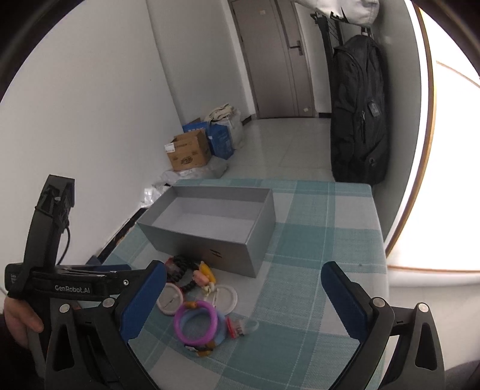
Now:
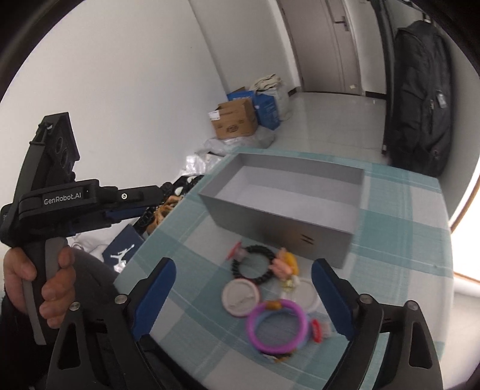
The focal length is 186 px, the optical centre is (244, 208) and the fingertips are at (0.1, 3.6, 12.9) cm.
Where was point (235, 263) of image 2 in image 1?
[167, 275]
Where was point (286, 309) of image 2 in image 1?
[202, 309]
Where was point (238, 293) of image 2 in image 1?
[167, 295]
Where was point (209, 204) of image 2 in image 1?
[146, 231]
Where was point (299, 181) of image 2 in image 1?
[221, 206]
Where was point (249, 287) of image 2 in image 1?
[174, 289]
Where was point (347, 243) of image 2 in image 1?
[248, 253]
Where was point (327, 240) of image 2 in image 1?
[231, 252]
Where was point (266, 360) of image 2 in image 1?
[192, 354]
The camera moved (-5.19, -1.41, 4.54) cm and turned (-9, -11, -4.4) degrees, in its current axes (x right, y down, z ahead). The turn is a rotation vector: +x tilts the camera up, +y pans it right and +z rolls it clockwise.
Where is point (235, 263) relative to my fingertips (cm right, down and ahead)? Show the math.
Match in image 1: (167, 275)
Lens distortion: too large to triangulate
Estimated depth ≈ 20.6 cm
Right of the camera ≈ -1.0 cm
Down from the camera ≈ 6.3 cm
Offset = (right, down, depth) - fingertips = (-1.0, 6.3, 20.6) - (0.1, 3.6, 12.9) = (-1.1, 2.7, 7.7) cm
Would the fingertips close on that exact spot? no
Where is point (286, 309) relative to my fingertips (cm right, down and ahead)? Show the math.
Match in image 1: (202, 309)
Lens distortion: too large to triangulate
Estimated depth ≈ 14.4 cm
Right of the camera ≈ 3.7 cm
Down from the camera ≈ 9.0 cm
Offset = (right, down, depth) - fingertips = (3.7, 9.0, 14.4) - (0.1, 3.6, 12.9) = (3.6, 5.4, 1.5) cm
Would the fingertips close on that exact spot? no
